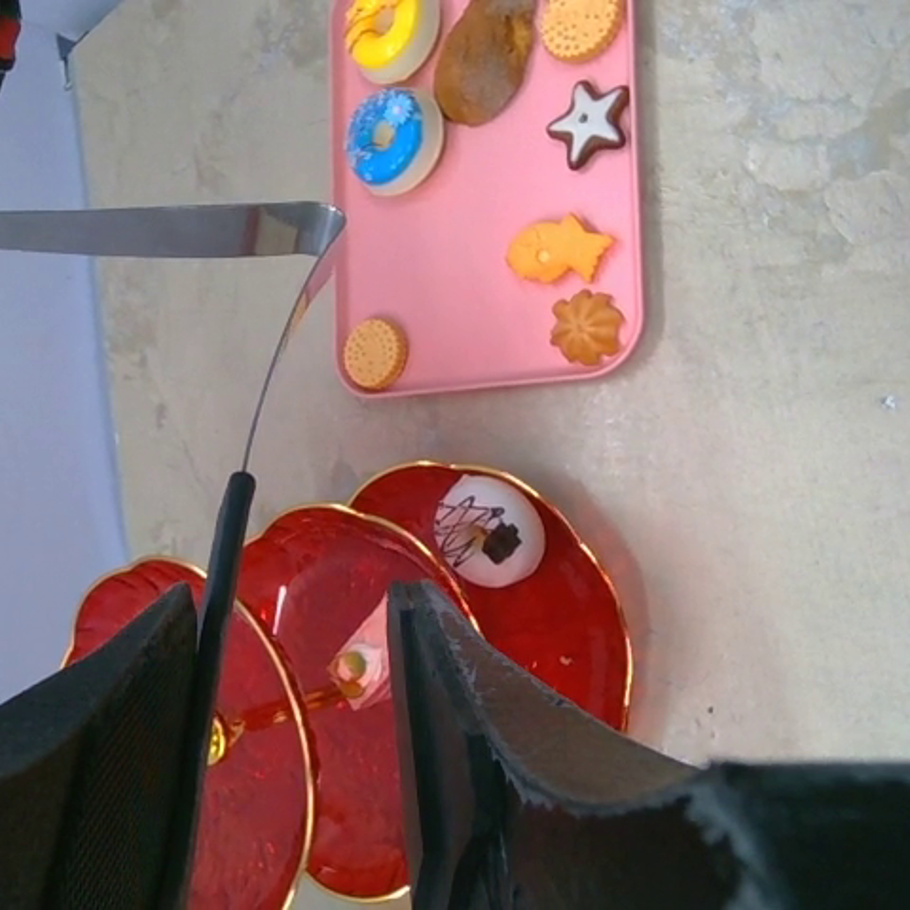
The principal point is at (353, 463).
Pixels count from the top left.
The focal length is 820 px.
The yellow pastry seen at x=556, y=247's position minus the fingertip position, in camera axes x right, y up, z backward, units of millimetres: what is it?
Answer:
(127, 151, -328)
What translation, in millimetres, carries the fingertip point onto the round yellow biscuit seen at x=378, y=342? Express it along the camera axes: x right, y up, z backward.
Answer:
(25, 107, -407)
